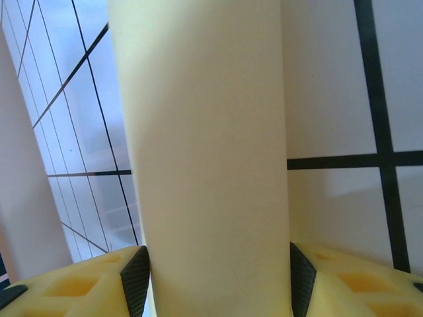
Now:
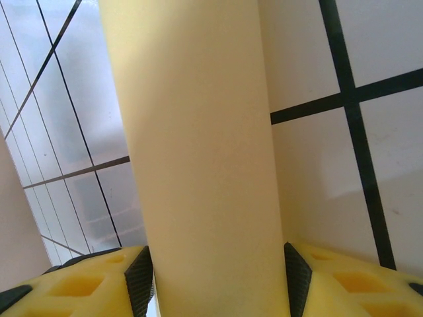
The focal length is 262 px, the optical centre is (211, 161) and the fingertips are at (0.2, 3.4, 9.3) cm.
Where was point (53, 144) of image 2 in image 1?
[79, 142]
